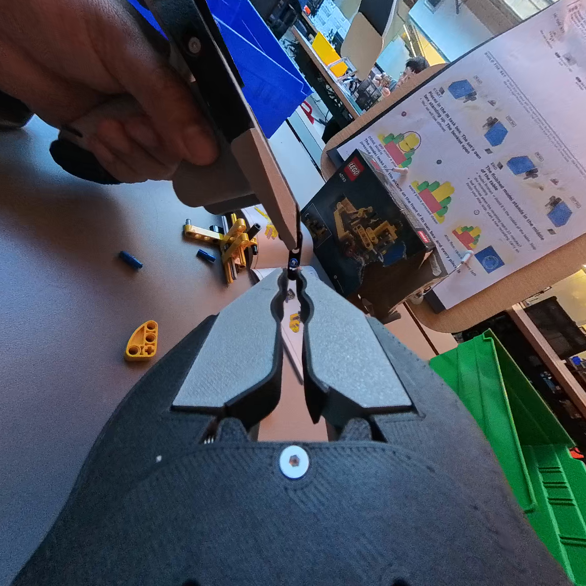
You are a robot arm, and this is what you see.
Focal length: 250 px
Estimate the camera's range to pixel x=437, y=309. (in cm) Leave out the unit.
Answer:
34.2
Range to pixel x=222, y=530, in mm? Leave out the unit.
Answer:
41
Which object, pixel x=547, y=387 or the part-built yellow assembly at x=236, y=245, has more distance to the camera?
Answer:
pixel x=547, y=387
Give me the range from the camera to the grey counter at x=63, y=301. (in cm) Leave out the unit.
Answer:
13.8
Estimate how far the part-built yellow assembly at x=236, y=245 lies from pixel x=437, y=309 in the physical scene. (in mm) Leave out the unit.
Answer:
289
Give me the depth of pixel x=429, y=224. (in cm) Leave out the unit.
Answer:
34.7
